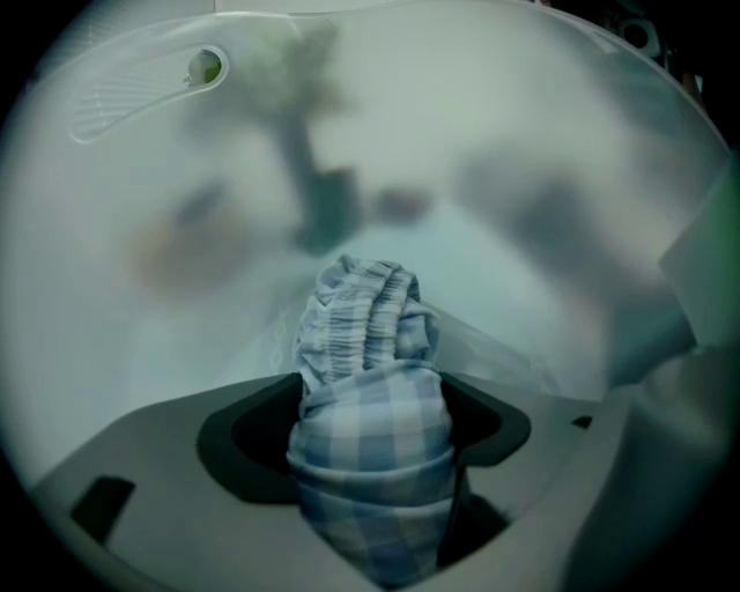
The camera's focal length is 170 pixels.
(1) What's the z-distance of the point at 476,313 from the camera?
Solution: Maybe 22.7 cm.
